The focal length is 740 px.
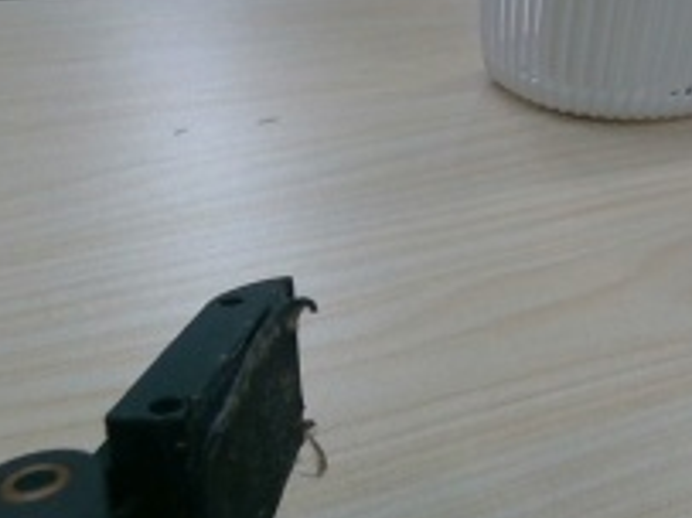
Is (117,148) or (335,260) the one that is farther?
(117,148)

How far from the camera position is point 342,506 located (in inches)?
5.94

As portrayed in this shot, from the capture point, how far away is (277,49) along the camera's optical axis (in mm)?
366

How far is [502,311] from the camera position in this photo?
0.20 meters

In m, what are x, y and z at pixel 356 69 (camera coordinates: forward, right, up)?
(0.341, 0.006, 0.086)

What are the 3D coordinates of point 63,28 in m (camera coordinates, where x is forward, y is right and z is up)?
(0.402, -0.140, 0.116)

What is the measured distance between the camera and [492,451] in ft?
0.52

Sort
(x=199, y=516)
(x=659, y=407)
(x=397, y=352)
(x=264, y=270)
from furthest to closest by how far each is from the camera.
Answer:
(x=264, y=270) > (x=397, y=352) > (x=659, y=407) > (x=199, y=516)

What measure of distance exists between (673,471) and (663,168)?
13.8cm

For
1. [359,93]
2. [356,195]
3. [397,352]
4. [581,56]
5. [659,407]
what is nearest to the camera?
[659,407]

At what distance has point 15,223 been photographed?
0.811 feet

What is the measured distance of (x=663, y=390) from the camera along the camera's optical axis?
16.8 centimetres

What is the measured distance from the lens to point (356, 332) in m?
0.19

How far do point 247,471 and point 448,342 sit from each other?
0.11 m

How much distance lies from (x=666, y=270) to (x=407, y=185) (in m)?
0.09

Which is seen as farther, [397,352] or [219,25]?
[219,25]

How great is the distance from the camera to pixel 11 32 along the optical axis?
0.40 m

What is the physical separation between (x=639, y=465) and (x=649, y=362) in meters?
0.03

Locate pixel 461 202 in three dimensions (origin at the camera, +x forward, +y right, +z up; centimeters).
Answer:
(24.3, 3.9, 1.9)

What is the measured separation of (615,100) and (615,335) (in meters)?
0.12

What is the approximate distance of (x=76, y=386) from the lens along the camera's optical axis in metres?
0.19

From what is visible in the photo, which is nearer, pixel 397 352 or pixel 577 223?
pixel 397 352

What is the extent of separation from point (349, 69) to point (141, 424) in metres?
0.29
